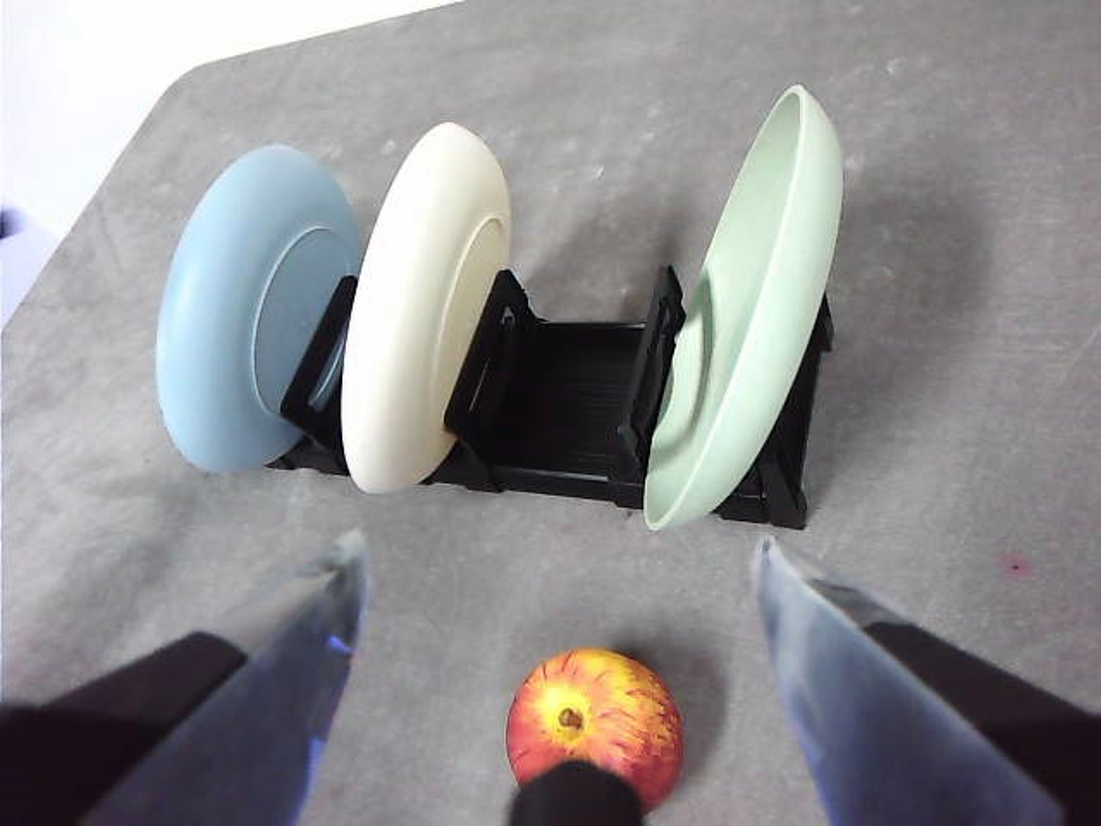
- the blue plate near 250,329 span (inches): 7.3
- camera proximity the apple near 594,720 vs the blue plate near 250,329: apple
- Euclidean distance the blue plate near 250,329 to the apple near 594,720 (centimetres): 26.7
